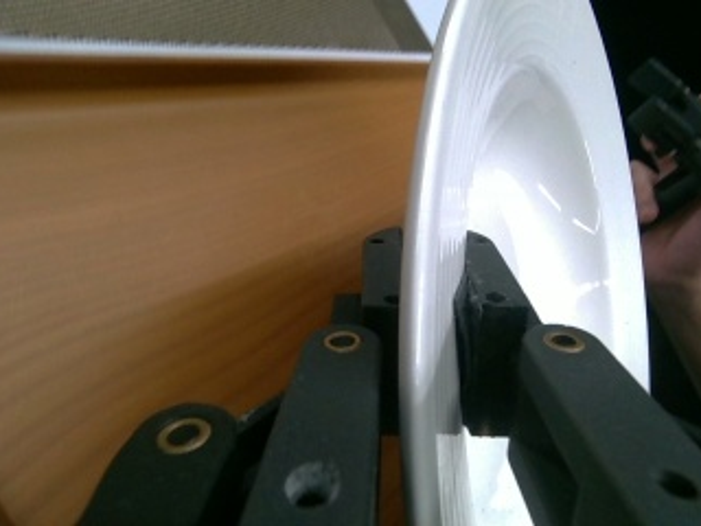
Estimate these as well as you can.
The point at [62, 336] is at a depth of 11.4 centimeters.
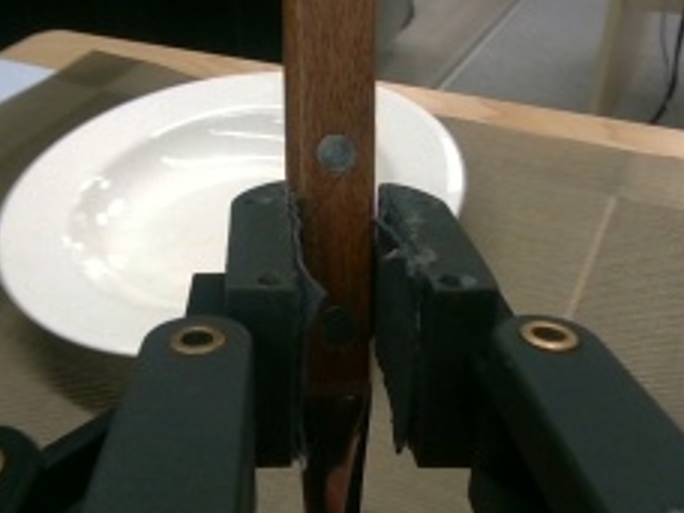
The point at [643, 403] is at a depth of 6.5 centimeters.
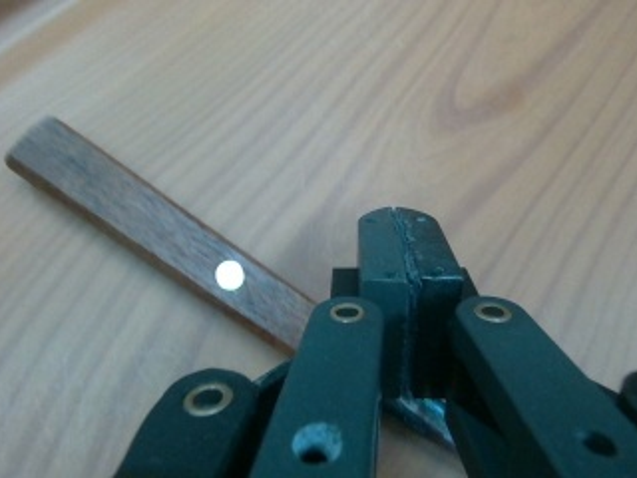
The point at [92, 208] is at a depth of 10.9 centimeters.
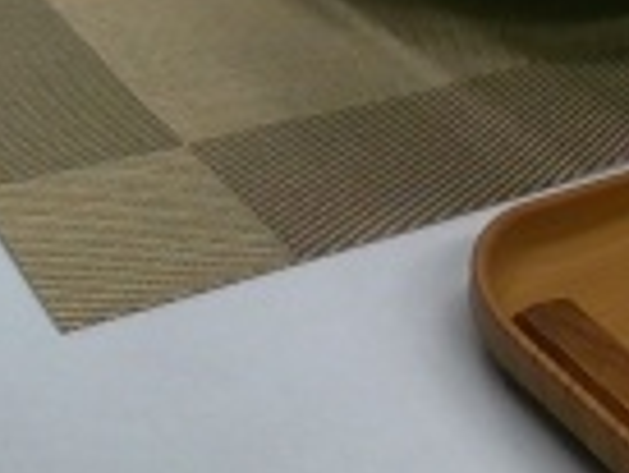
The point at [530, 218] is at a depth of 22.2 centimeters.
